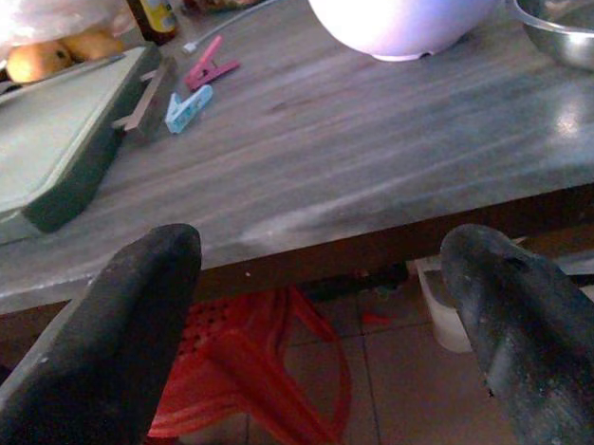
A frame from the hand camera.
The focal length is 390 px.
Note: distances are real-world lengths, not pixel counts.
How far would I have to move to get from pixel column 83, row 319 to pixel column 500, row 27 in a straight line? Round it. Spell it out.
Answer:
Twenty-nine centimetres
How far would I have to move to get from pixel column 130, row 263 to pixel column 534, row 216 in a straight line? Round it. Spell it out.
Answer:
Seventeen centimetres
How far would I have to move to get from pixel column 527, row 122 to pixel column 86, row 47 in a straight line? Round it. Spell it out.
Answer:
Forty-eight centimetres
